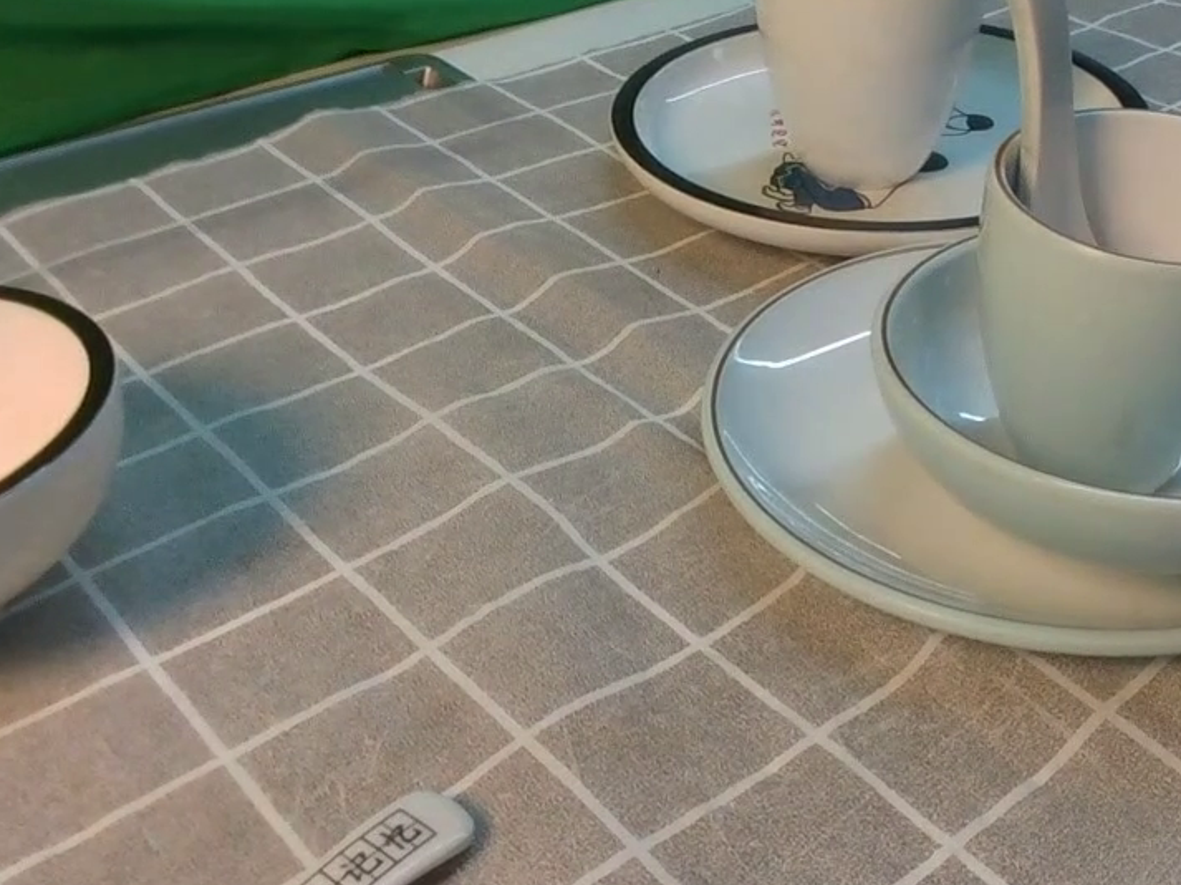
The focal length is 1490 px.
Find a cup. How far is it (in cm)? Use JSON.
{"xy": [860, 62], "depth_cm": 48.1}
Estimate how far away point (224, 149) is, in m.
0.555
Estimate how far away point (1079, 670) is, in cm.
33.7
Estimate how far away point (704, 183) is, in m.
0.525
